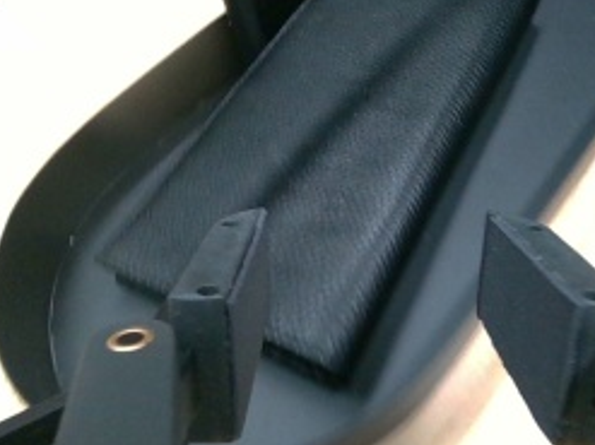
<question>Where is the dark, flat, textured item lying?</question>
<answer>It is lying in a dark tray with a rounded end.</answer>
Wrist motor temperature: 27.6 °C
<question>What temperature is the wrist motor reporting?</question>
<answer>The wrist motor is reporting 27.6 °C.</answer>
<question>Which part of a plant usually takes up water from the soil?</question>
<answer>The roots</answer>
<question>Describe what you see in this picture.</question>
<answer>A close-up from a robot's gripper shows its dark fingers above a rounded dark tray holding a flat, folded-looking dark textured item, with a pale surface around it.</answer>
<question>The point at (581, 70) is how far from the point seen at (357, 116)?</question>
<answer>9.8 centimeters.</answer>
